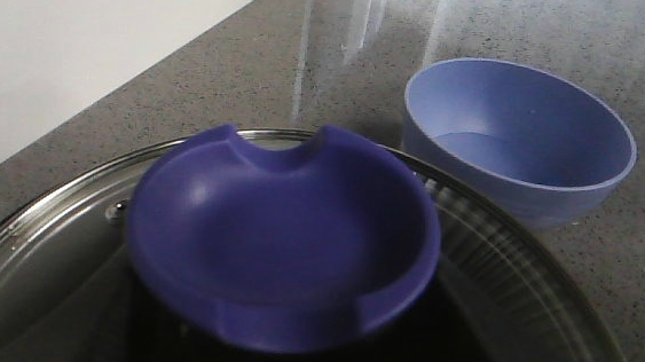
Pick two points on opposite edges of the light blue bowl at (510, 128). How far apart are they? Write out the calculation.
True size ≈ 15.1 cm
Edge pixels: (418, 73), (610, 192)
Size in pixels = √((610 - 418)² + (192 - 73)²) = 226 px
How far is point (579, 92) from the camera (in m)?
0.422
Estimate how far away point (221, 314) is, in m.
0.080
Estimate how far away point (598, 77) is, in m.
0.576
